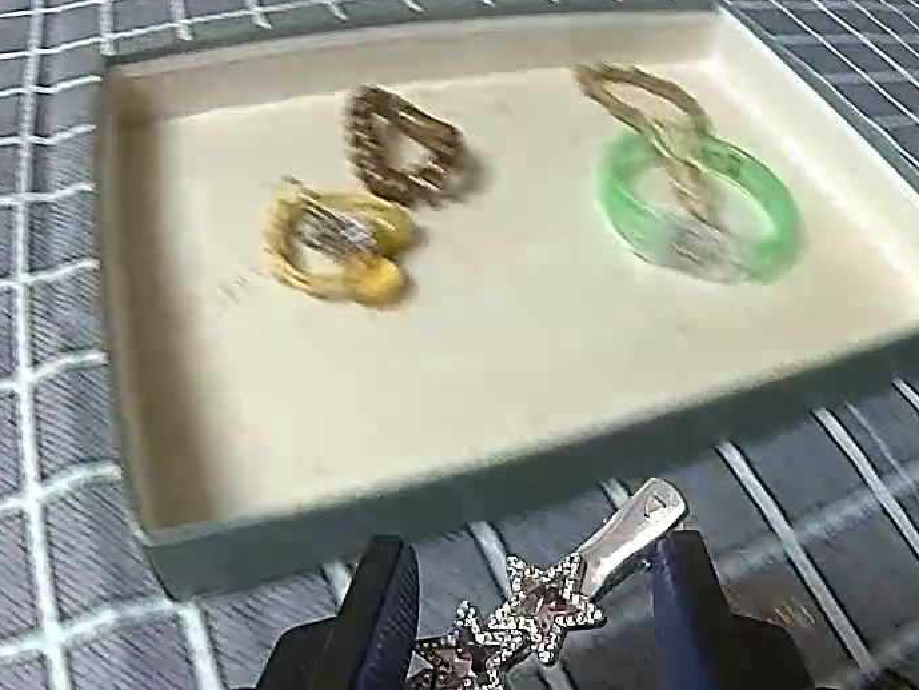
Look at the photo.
> Judging sizes from this photo as if everything were the same distance away, would you overestimate or underestimate the size of the silver star hair clip relative to the heart charm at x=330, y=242?
overestimate
> If you edit the photo so the silver star hair clip and the heart charm trade places, would the silver star hair clip then be on the right or left of the heart charm?
left
> When the silver star hair clip is pulled away from the heart charm, which side of the silver star hair clip goes first, right or left?
right
> Switching sharp focus from the silver star hair clip to the heart charm, should the focus distance move farther or nearer?
farther
> To set a sponge in the opposite half of the image from the part of the cream tray at x=286, y=429, should the robot put it in the left or right half?
right
